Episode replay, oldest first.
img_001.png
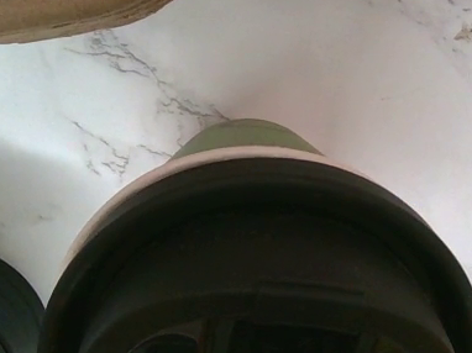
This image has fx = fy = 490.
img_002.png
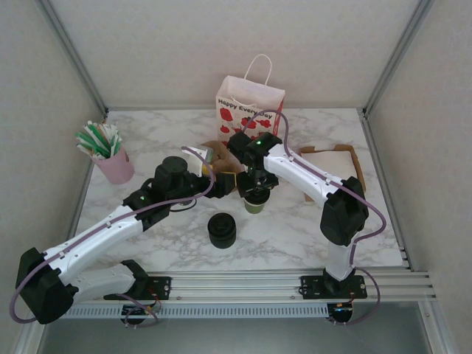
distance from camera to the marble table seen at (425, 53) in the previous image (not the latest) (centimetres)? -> 19.4
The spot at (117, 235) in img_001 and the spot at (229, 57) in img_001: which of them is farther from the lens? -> spot at (229, 57) in img_001
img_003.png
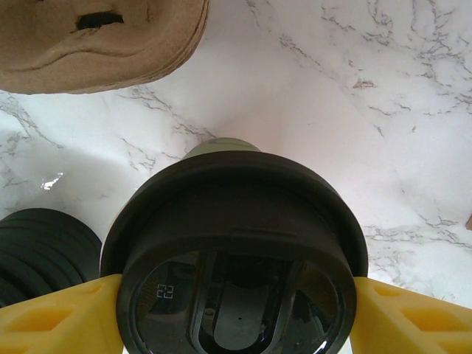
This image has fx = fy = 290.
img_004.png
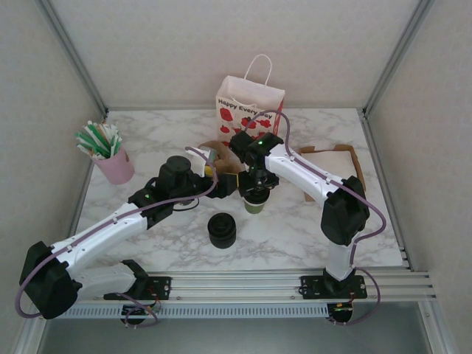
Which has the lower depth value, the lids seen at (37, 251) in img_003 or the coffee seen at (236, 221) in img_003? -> coffee
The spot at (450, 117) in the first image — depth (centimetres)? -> 20.1
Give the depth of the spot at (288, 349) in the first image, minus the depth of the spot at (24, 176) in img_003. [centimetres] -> -12.7
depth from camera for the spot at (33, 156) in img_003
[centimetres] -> 19.7
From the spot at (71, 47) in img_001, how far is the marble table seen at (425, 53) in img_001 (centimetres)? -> 13.9
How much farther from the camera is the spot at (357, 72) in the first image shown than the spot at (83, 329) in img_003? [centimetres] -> 13.1
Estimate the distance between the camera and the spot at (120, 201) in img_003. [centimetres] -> 21.0
